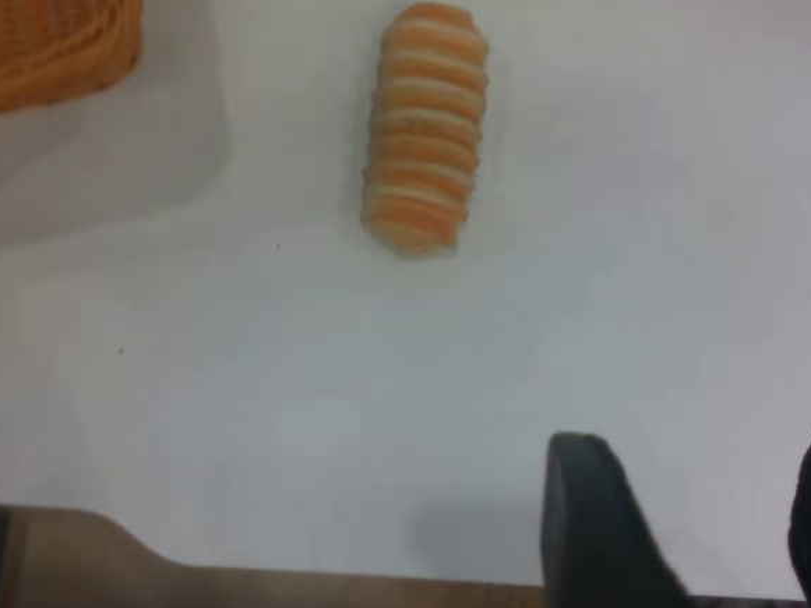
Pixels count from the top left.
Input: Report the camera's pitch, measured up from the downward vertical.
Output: 13°
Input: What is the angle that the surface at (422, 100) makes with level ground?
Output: 1°
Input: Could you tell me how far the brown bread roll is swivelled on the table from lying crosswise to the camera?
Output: 84°
